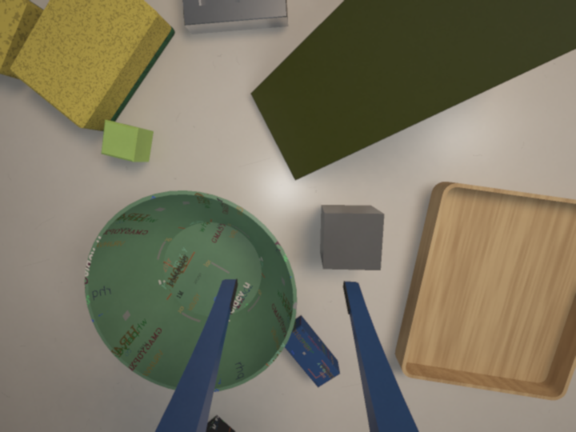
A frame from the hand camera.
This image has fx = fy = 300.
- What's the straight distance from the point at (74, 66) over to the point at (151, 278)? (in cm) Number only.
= 17
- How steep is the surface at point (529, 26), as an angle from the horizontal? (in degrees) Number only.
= 42
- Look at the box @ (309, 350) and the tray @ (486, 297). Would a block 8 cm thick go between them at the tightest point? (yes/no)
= No.
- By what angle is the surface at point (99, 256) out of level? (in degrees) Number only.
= 72
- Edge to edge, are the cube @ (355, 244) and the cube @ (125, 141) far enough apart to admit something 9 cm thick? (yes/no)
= Yes.
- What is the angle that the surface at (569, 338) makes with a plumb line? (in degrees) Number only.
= 0
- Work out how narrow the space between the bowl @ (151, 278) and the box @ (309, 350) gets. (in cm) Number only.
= 2
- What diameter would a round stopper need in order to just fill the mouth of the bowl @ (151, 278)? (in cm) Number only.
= 15
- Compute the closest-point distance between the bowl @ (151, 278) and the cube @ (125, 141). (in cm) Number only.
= 4
